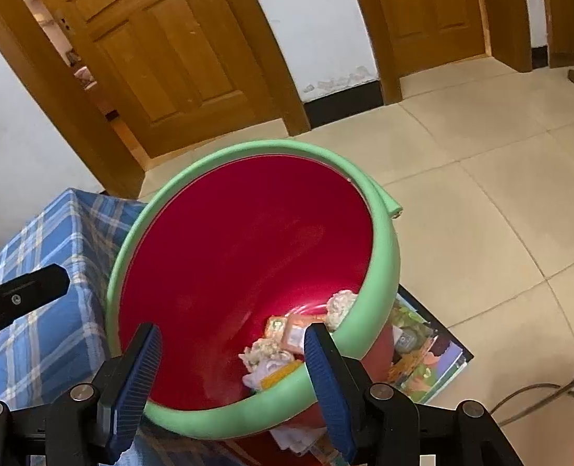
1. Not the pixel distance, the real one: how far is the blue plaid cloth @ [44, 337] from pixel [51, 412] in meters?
0.205 meters
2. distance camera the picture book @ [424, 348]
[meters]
0.370 meters
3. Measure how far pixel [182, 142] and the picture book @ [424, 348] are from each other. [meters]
1.538 meters
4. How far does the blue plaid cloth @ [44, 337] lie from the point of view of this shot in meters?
0.196 meters
